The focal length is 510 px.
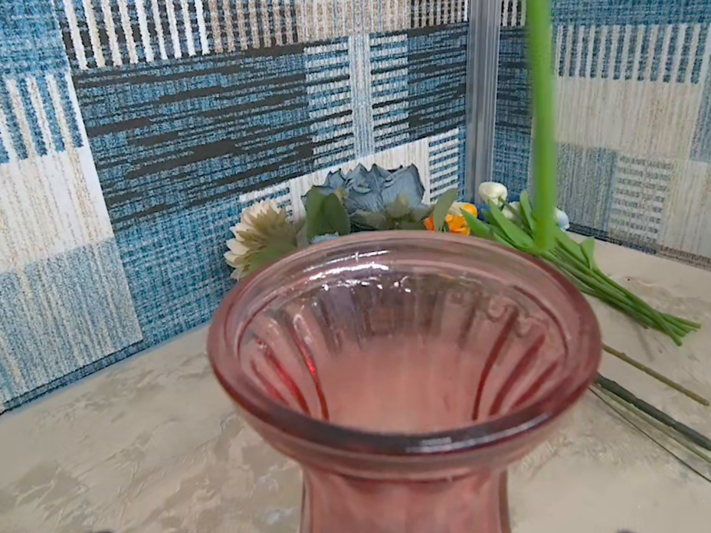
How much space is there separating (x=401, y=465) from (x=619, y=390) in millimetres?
384

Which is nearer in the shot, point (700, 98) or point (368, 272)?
point (368, 272)

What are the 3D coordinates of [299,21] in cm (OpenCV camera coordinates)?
(-6.3, -25.9, 58.2)

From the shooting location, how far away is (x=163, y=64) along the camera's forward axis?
0.492 meters

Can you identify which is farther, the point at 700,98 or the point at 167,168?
the point at 700,98

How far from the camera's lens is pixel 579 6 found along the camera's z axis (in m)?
0.666

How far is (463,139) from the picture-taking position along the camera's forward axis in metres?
0.846

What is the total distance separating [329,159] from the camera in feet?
2.174

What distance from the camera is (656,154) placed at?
25.48 inches

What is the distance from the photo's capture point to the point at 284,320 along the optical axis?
15.7 cm

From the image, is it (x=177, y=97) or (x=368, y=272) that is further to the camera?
(x=177, y=97)

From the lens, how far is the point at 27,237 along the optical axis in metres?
0.446

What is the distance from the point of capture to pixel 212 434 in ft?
1.321

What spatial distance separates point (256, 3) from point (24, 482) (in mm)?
457

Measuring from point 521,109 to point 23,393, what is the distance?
0.708 metres

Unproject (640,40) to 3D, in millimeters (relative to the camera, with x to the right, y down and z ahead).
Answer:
(348, -258, 624)

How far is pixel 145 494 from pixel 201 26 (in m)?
0.398

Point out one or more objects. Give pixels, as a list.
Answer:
- pink ribbed glass vase (404, 427)
